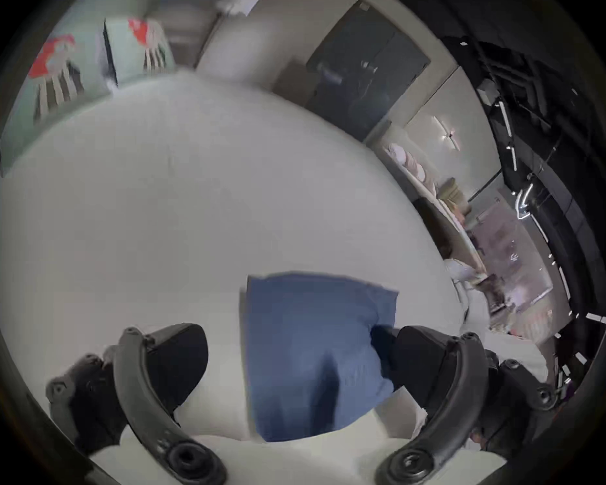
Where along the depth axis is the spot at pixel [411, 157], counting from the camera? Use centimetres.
244.1 cm.
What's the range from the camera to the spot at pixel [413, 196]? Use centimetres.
181.7 cm.
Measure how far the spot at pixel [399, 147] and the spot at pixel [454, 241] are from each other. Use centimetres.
179.4 cm.
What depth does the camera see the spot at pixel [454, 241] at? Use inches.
55.3 in.
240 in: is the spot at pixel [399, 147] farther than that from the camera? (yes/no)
No.
